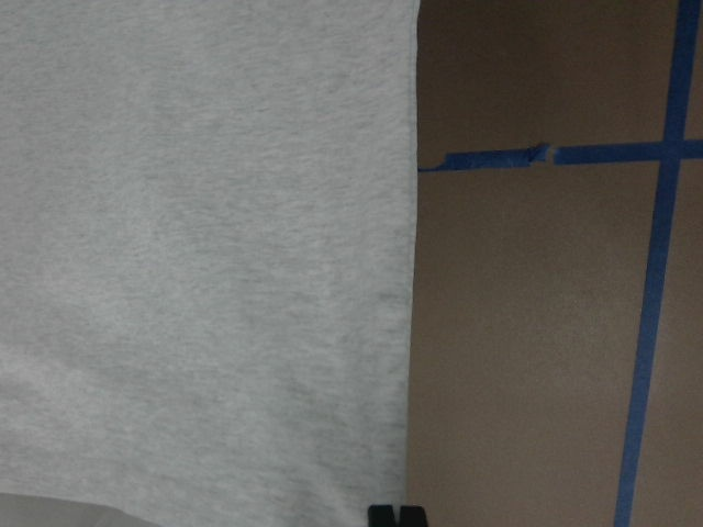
how far away is the surface at (482,334) from the camera in this shot
Answer in centimetres. Just the number.
=> 32.3
how far away is the surface at (671,371) from the camera in this shot
Answer in centimetres. Just the number.
=> 30.2
how far away is the surface at (550,351) from the camera in this shot
Answer in centimetres. Just the number.
=> 31.6
how far away is the surface at (616,508) from the camera in this shot
Answer in centimetres. Just the number.
=> 33.5
how far away is the surface at (385,429) from the camera in this shot
Answer in centimetres. Just the number.
=> 20.3
how far away is the surface at (513,360) from the camera in this shot
Answer in centimetres. Just the number.
=> 32.4
